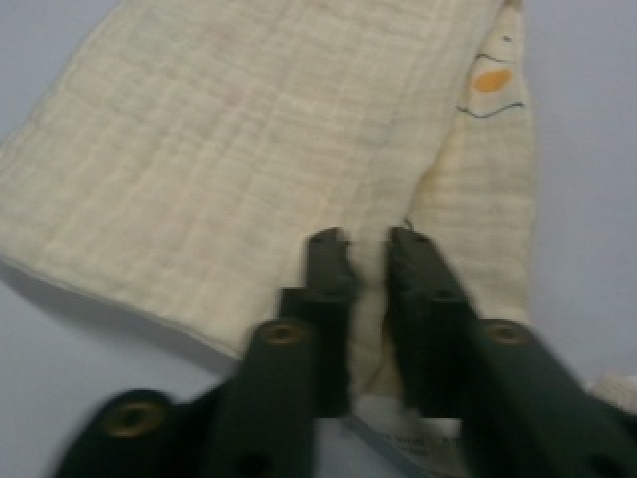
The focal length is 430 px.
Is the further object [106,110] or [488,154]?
[106,110]

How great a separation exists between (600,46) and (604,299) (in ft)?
0.33

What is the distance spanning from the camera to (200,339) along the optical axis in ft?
0.35

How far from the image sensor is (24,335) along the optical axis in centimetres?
13.7

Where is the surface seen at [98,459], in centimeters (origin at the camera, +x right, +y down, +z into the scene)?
(-2.6, 2.6, 5.1)

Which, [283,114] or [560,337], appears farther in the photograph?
[283,114]

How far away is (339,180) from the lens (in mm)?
140

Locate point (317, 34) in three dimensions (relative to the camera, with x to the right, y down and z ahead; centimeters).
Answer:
(0.0, -8.3, 17.6)

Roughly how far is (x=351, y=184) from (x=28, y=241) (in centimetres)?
9.8

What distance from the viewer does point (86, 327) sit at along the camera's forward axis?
0.440ft

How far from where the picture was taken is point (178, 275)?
119mm

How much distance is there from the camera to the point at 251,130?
0.16m

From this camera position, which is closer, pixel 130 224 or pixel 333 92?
pixel 130 224

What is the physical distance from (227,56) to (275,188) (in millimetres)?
70

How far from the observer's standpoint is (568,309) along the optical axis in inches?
4.71

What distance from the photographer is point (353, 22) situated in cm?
17.4

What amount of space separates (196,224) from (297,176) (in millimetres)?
36

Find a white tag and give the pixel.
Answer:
(628, 389)

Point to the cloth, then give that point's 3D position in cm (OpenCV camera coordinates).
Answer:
(233, 150), at (-3.0, -3.1, 15.3)
